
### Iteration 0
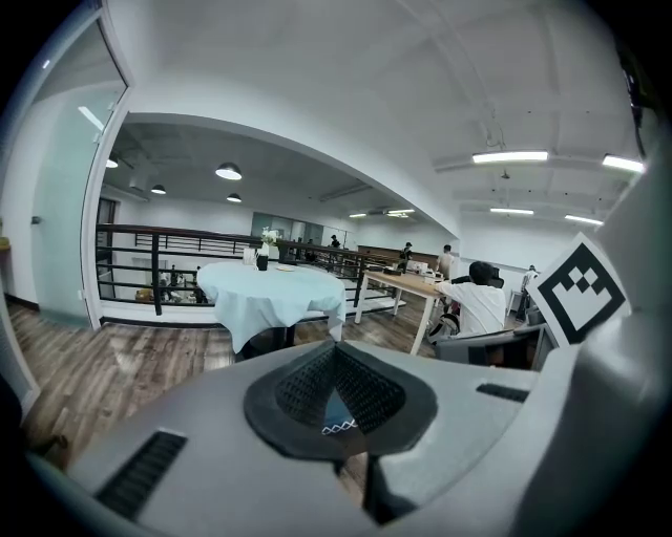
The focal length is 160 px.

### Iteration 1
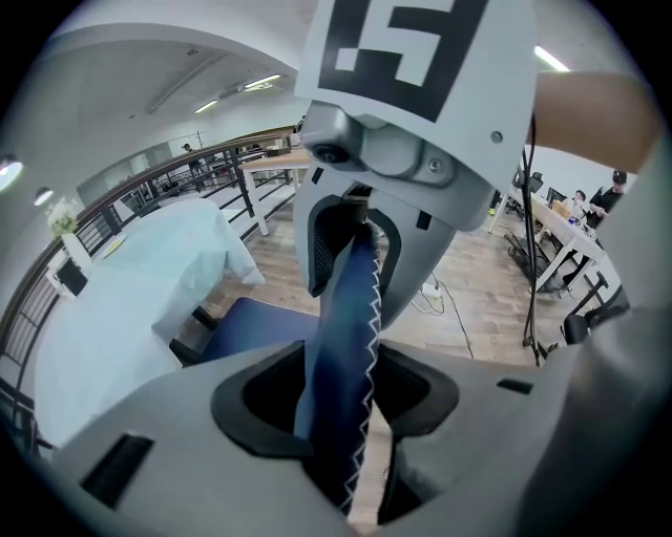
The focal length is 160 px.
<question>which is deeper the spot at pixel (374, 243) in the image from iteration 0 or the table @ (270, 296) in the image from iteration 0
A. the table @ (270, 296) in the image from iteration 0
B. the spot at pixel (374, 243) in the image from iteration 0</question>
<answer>B</answer>
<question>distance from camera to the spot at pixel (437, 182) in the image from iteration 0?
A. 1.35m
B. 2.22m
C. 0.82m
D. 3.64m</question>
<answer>D</answer>
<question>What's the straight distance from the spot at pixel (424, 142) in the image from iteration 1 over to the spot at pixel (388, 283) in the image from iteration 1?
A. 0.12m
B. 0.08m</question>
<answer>B</answer>
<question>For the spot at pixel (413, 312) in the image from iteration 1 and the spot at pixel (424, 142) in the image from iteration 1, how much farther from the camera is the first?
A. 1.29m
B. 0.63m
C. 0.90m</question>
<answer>C</answer>
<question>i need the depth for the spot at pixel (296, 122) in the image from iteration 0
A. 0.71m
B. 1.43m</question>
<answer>B</answer>
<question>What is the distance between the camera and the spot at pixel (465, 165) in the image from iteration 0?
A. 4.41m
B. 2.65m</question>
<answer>B</answer>
